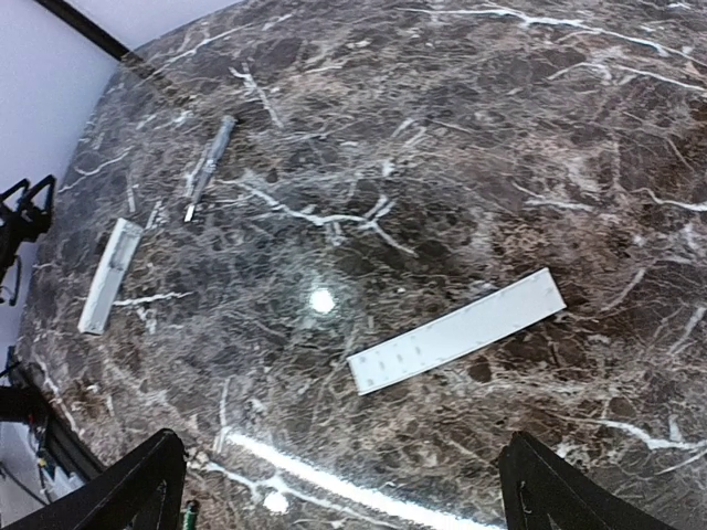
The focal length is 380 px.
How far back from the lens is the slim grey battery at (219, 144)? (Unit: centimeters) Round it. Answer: roughly 39 cm
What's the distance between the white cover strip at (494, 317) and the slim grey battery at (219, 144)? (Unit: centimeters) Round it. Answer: roughly 33 cm
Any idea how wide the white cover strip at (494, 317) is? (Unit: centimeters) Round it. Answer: roughly 3 cm
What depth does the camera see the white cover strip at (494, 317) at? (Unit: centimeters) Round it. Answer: roughly 23 cm
